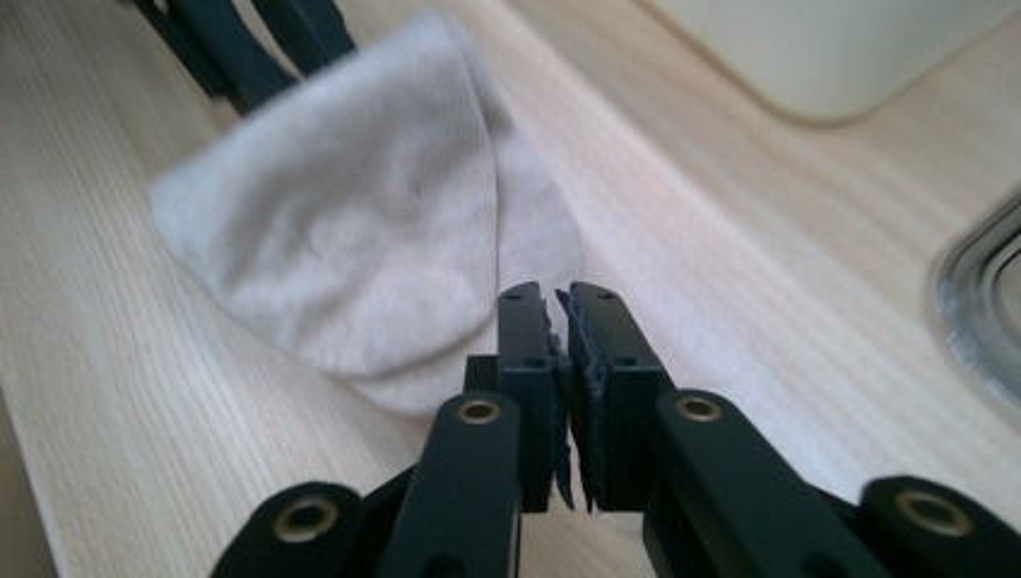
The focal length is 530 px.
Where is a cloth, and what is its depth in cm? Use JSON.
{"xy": [338, 282], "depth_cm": 13.0}
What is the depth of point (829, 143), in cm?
17.4
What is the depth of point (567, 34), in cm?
19.7
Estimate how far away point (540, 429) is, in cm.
6.8
